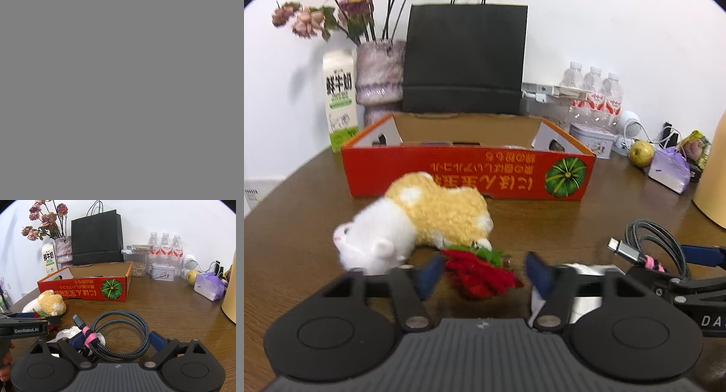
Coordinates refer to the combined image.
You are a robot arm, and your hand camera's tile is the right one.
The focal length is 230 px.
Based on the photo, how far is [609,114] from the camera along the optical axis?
0.512m

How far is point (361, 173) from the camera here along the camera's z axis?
0.249 metres

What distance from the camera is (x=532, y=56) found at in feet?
1.593

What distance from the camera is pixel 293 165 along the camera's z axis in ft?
1.936

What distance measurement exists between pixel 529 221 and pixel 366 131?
0.881 ft

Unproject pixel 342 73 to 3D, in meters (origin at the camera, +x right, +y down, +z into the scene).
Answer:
(-0.297, -0.266, 0.345)

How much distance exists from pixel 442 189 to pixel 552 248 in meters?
0.122

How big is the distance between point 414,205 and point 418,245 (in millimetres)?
46

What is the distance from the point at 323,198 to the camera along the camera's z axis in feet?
0.862

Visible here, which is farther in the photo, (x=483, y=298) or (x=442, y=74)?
(x=442, y=74)

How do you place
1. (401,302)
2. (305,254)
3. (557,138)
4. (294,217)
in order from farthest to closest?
(557,138) > (294,217) > (305,254) > (401,302)

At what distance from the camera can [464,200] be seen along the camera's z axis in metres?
0.185

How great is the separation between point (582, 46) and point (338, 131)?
0.647 m

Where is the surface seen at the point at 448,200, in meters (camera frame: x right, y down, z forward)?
(-0.029, 0.000, 0.181)

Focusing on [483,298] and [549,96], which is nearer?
[483,298]

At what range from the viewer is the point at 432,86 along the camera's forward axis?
0.422m

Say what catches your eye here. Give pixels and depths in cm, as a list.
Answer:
- red box [467,169]: 25.9 cm
- brown counter [560,223]: 25.4 cm
- plush toy [425,217]: 17.6 cm

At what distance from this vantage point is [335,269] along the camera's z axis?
167 mm
